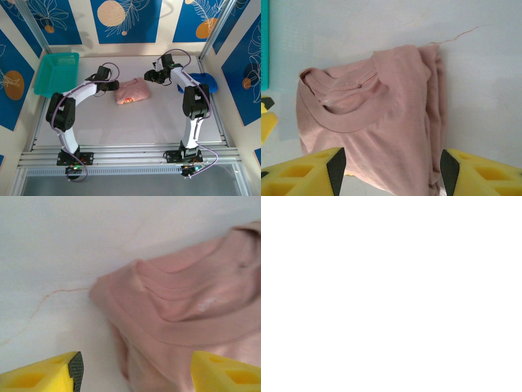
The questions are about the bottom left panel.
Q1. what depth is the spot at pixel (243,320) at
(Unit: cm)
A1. ~15.1 centimetres

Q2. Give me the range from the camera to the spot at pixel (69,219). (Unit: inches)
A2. ~6.8 inches

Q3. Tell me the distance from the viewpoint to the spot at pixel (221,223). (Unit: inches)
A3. ~8.6 inches

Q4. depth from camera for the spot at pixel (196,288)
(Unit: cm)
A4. ~16.0 centimetres

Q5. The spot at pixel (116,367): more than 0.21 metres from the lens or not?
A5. No

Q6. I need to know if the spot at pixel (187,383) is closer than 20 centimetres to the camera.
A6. Yes

